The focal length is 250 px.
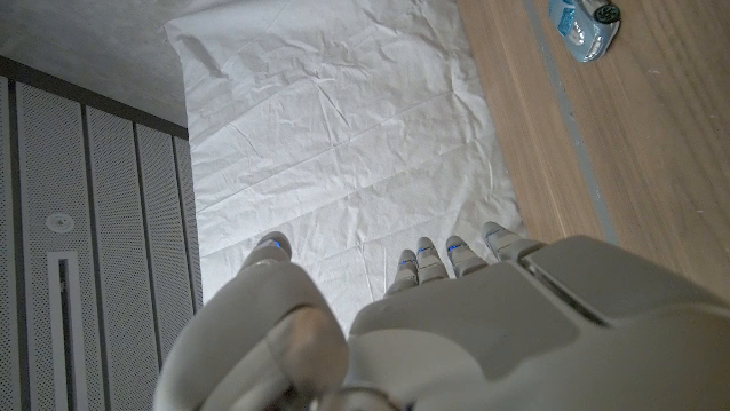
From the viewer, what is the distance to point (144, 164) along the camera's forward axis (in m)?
1.362

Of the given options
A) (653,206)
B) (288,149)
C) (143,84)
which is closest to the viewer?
(653,206)

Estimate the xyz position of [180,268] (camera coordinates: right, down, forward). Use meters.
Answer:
(-0.999, 0.315, 1.361)

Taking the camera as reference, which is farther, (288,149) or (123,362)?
(123,362)

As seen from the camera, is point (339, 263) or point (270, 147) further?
point (270, 147)

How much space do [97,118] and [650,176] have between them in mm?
1855

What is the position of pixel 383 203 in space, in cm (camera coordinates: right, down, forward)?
(4.2, -0.4, 57.1)

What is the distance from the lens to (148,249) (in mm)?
1257

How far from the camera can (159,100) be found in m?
1.384

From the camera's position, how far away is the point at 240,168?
28.34 inches

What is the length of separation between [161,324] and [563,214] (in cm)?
160.6

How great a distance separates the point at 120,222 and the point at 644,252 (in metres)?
1.695

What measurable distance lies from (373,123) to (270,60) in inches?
14.71

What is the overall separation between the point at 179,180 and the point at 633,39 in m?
1.852

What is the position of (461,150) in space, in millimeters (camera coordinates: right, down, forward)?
(204, -105, 539)

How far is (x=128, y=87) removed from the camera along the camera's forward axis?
1.273 m

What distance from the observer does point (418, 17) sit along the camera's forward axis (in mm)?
593

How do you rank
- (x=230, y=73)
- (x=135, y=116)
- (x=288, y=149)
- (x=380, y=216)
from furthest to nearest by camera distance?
(x=135, y=116) > (x=230, y=73) > (x=288, y=149) > (x=380, y=216)

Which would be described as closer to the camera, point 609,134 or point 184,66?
point 609,134

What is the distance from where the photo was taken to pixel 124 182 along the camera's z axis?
125.2 cm

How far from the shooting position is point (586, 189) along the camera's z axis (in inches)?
10.51

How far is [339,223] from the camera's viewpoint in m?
0.598

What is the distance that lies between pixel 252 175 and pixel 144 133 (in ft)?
3.854
